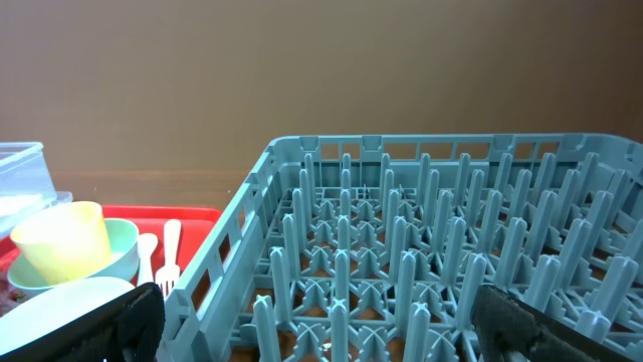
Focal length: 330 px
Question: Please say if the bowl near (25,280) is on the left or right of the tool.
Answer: Left, I think.

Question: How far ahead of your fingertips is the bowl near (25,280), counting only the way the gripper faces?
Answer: Approximately 17.9 centimeters.

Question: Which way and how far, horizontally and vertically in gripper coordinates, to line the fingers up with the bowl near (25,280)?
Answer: You'd move 29.5 centimeters to the left and 15.5 centimeters down.

